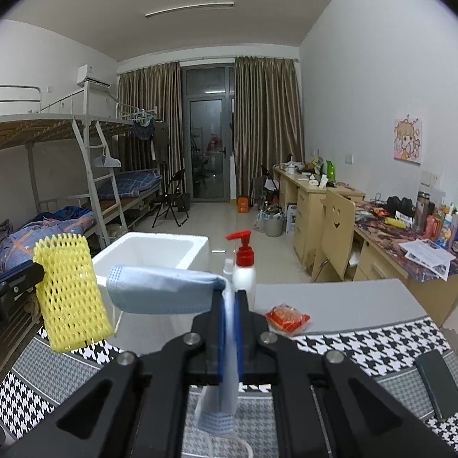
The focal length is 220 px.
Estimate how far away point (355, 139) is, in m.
1.657
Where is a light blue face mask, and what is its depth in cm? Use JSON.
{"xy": [137, 290], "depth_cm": 12.7}
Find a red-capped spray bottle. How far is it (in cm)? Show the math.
Position in the image: (245, 271)
Endpoints: (233, 272), (255, 269)
Size in the image = √((255 - 233)² + (272 - 269)²) = 22 px
Real size ≈ 3.3 cm
Depth = focal length · real size / size in the image = 220 · 3.3 / 22 = 33.0 cm
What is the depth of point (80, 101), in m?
2.126
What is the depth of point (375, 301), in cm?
42.2
